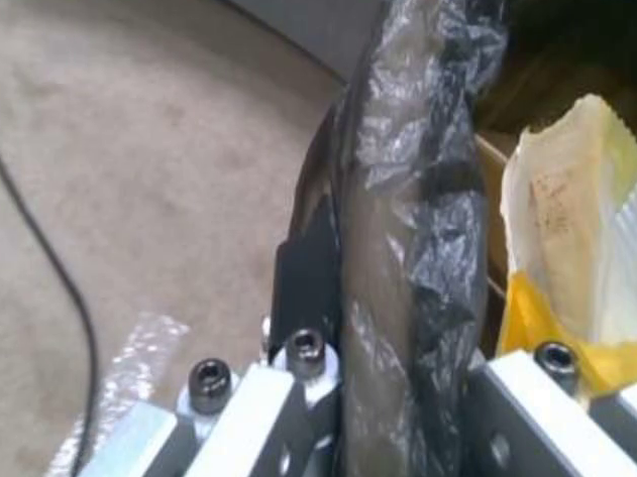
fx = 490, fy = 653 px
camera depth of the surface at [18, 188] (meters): 0.572
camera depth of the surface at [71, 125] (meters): 0.632
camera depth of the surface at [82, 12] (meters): 0.737
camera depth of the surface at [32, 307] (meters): 0.507
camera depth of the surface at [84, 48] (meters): 0.701
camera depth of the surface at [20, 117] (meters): 0.617
